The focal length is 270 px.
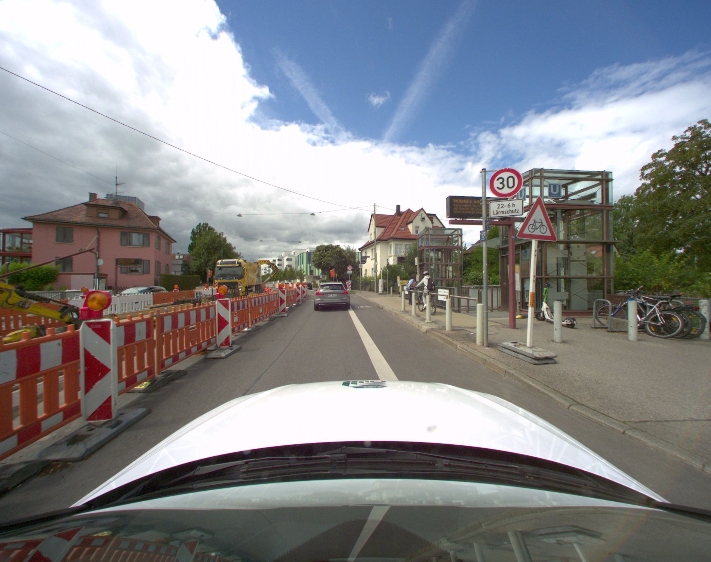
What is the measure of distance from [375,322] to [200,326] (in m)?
5.30

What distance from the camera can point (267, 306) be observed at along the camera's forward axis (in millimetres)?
10401

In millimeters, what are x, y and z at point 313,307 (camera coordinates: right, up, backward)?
(-2620, -1560, -14951)

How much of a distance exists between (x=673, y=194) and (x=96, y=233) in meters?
55.7

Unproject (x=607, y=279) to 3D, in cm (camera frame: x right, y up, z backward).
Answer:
(851, 0, -916)

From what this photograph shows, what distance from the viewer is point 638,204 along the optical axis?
2896 centimetres

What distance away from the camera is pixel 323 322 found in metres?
9.63

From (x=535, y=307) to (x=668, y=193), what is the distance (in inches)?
1198

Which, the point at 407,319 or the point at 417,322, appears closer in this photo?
the point at 417,322

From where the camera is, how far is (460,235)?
20064 mm

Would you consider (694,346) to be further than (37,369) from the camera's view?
Yes

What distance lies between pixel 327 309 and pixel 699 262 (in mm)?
33366

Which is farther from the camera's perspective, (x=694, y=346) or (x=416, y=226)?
(x=416, y=226)

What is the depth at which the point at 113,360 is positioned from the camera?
9.27 ft

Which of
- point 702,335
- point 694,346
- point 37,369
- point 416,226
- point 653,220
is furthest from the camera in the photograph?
point 416,226

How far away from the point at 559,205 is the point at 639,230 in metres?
29.5

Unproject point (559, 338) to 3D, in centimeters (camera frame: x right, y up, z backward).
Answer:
(422, -124, -563)

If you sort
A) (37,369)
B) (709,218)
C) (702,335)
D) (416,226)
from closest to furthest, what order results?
(37,369)
(702,335)
(709,218)
(416,226)

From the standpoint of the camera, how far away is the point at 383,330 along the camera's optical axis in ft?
25.5

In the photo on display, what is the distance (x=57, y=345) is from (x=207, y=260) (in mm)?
47975

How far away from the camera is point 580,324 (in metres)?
7.37

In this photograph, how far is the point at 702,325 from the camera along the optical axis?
5801mm

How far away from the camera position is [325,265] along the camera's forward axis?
1582 inches
